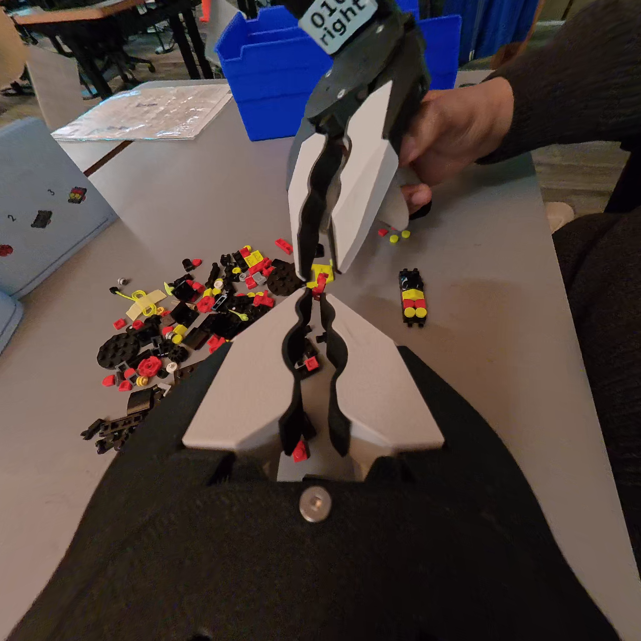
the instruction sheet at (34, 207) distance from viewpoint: 10.2 in
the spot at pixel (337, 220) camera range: 5.2 in
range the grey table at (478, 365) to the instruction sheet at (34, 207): 16.3 in
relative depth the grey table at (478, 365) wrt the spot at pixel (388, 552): 5.5 in
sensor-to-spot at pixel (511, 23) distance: 53.5 in
